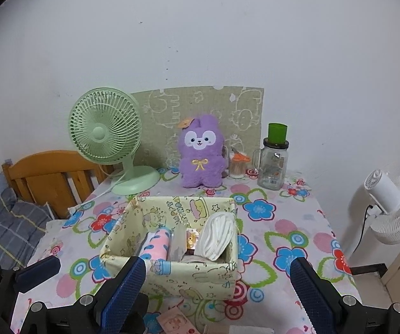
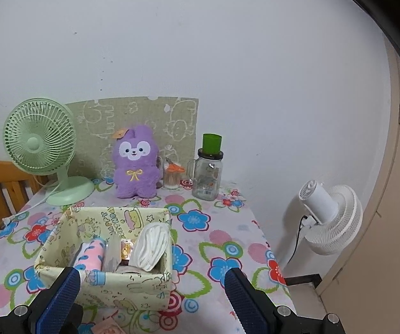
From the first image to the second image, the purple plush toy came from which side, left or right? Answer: right
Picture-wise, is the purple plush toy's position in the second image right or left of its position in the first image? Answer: left
